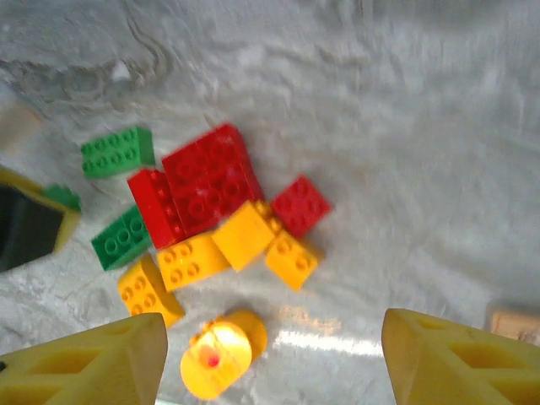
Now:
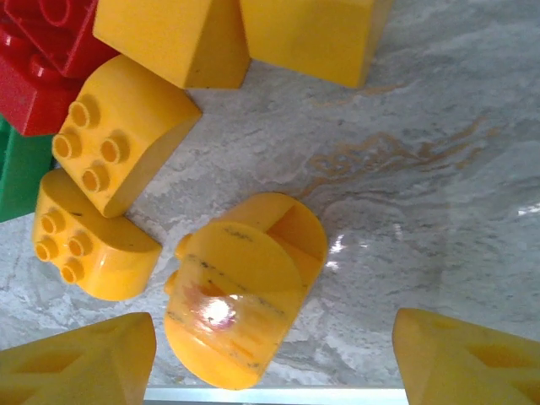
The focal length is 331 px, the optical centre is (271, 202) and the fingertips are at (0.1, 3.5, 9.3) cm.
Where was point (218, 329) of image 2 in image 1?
[209, 367]
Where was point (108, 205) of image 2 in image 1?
[174, 289]
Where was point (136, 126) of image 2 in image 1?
[206, 265]
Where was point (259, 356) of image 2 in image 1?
[222, 385]
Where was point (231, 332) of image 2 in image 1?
[214, 370]
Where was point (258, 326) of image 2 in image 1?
[227, 370]
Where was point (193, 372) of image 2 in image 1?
[188, 388]
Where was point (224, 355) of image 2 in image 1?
[207, 381]
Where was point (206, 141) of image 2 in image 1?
[231, 278]
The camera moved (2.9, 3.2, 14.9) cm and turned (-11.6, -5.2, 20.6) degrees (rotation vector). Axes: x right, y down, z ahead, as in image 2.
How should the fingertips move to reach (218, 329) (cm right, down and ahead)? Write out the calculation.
Same point in image 1: (209, 367)
Lens distortion: small
Corrected for the turn = (209, 367) rotated by (11.6, 5.2, -20.6) degrees = (288, 296)
Parallax in x = 288 - 218 = 70 px
Pixels from centre = 288 - 271 = 17 px
Depth = (focal length * move right - pixels from centre * move ahead) / parallax = (331 * 2.9 - 17 * 14.9) / 70 = (959.9 - 253.3) / 70 = 706.6 / 70 = 10.1 cm
Right of the camera = (x - centre x) * depth / focal length = (218 - 271) * 10.1 / 331 = -1.6 cm
Down from the camera = (y - centre y) * depth / focal length = (329 - 202) * 10.1 / 331 = 3.9 cm
From the fingertips = (right, down, depth) - fingertips = (-1.6, 3.9, 10.1) - (0.1, 3.5, 9.3) = (-1.7, 0.4, 0.8) cm
Between the fingers? maybe
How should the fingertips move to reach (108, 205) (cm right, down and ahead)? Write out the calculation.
Same point in image 1: (174, 289)
Lens distortion: small
Corrected for the turn = (174, 289) rotated by (11.6, 5.2, -20.6) degrees = (231, 242)
Parallax in x = 231 - 108 = 123 px
Pixels from centre = 231 - 271 = -40 px
Depth = (focal length * move right - pixels from centre * move ahead) / parallax = (331 * 2.9 - (-40) * 14.9) / 123 = (959.9 - (-596)) / 123 = 1555.9 / 123 = 12.6 cm
Right of the camera = (x - centre x) * depth / focal length = (108 - 271) * 12.6 / 331 = -6.2 cm
Down from the camera = (y - centre y) * depth / focal length = (205 - 202) * 12.6 / 331 = 0.1 cm
From the fingertips = (right, down, depth) - fingertips = (-6.2, 0.1, 12.6) - (0.1, 3.5, 9.3) = (-6.3, -3.4, 3.3) cm
Between the fingers? no
